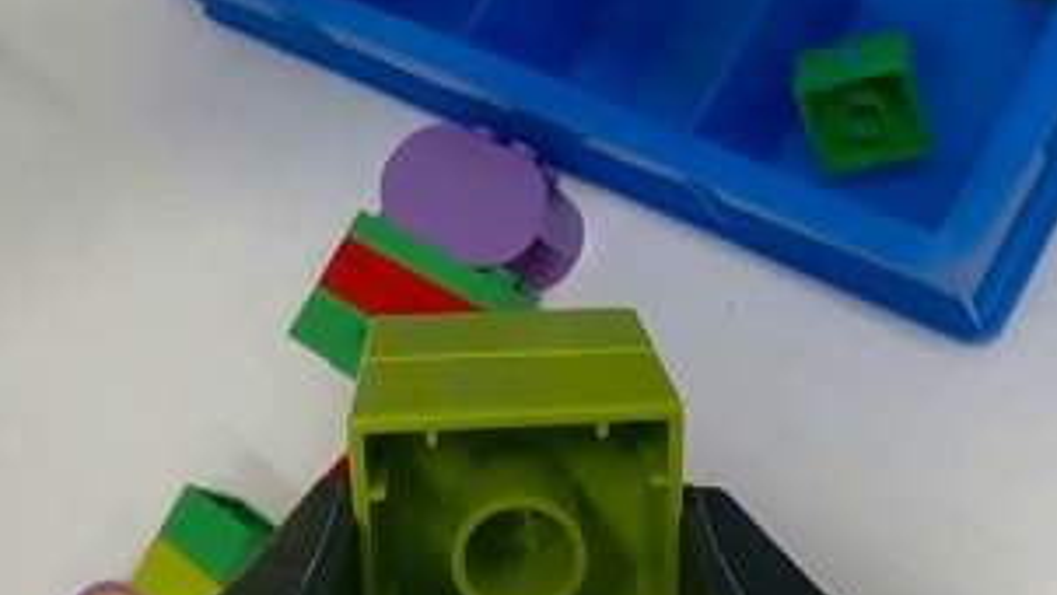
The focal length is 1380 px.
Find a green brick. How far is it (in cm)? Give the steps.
Location: (512, 439)
Edge pixels: (358, 514), (677, 514)
Apparent span = 677 - 358 = 319 px
Actual span ≈ 3.1 cm
Depth = focal length × actual span / apparent span = 1380 × 3.1 / 319 = 13.4 cm
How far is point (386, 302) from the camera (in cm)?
43.6
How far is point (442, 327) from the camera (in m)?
0.160
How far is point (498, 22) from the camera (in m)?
0.422
